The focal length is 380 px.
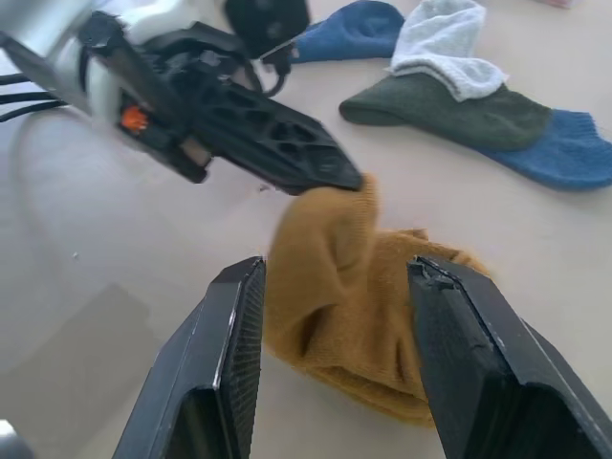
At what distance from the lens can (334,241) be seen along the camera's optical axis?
13.4cm

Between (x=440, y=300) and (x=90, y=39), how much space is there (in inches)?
5.49

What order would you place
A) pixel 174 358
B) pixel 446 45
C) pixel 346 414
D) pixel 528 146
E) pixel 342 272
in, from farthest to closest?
pixel 446 45, pixel 528 146, pixel 346 414, pixel 342 272, pixel 174 358

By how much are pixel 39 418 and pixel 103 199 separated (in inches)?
5.26

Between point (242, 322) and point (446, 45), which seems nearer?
point (242, 322)

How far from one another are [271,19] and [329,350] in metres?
0.159

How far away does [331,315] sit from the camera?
0.168 m

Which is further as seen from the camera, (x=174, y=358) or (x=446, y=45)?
(x=446, y=45)

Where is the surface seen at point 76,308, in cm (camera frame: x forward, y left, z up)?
(20.6, 12.2, -4.3)

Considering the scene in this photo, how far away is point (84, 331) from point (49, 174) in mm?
132

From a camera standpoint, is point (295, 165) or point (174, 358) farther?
point (295, 165)

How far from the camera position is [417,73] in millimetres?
299

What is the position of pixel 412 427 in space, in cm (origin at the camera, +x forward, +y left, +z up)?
(16.9, -5.1, -9.0)

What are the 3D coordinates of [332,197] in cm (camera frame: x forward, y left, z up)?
(13.8, -1.2, 1.2)

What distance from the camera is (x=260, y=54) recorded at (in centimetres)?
19.6

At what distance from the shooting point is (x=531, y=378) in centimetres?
5.5

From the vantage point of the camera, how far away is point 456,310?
69 mm

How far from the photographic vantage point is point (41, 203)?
0.250m

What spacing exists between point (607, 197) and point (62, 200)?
0.368m

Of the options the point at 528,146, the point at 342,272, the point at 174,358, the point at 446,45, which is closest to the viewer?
the point at 174,358

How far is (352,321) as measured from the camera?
0.565 ft

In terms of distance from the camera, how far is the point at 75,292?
212mm

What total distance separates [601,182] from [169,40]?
270mm
